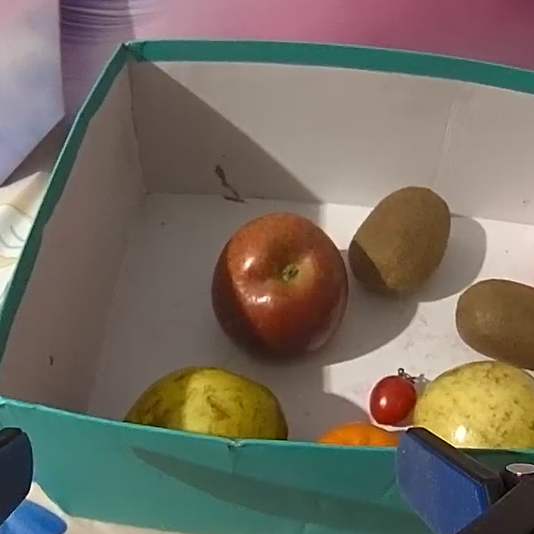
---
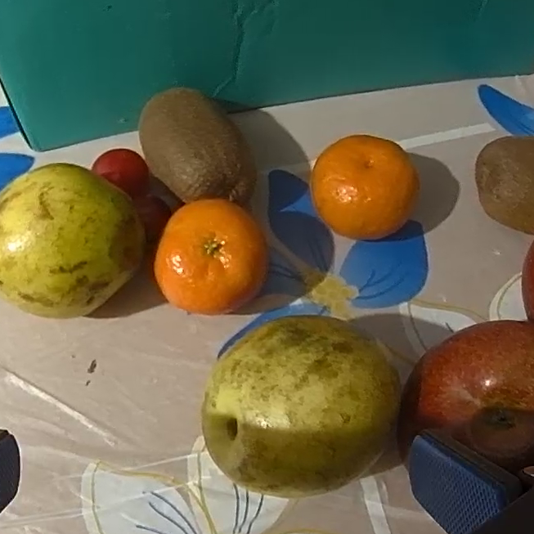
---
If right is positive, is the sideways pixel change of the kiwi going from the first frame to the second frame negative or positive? negative
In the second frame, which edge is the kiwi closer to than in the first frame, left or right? left
